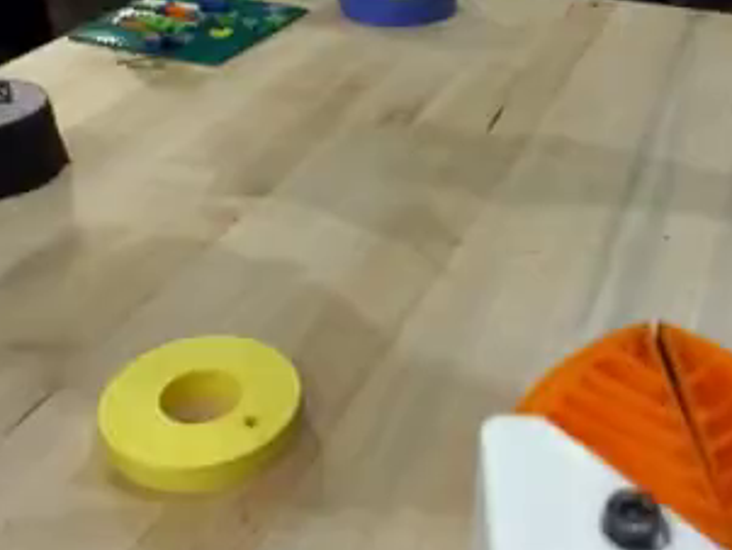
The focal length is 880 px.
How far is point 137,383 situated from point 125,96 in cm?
38.1

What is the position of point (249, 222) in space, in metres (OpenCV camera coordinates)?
(-0.072, -0.032, 0.566)

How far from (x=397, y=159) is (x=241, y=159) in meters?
0.11

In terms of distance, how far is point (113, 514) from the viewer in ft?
1.22

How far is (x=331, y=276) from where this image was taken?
0.51 metres

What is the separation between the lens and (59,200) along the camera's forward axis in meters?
0.60

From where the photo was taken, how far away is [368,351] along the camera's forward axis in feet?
1.50

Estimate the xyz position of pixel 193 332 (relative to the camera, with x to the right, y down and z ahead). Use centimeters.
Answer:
(-9.0, 3.0, 47.4)

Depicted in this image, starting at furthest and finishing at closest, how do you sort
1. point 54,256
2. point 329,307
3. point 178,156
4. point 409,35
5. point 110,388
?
point 409,35, point 178,156, point 54,256, point 329,307, point 110,388

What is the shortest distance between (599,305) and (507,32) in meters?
0.45

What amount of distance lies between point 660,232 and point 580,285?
3.39 inches

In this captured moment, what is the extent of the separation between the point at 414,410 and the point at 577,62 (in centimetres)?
47.7

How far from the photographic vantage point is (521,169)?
619mm

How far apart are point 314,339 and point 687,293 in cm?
21.2

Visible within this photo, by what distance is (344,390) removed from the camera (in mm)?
431

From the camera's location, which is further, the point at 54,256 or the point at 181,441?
the point at 54,256

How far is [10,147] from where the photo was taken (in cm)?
59.2

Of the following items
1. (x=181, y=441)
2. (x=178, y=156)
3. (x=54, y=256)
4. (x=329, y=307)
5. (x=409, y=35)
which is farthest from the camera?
(x=409, y=35)

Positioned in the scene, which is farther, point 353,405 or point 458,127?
point 458,127

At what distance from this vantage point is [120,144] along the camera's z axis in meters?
0.66

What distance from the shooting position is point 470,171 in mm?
617

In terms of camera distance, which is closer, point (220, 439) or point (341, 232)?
point (220, 439)

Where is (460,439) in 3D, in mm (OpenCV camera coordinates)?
(44, 75, 401)
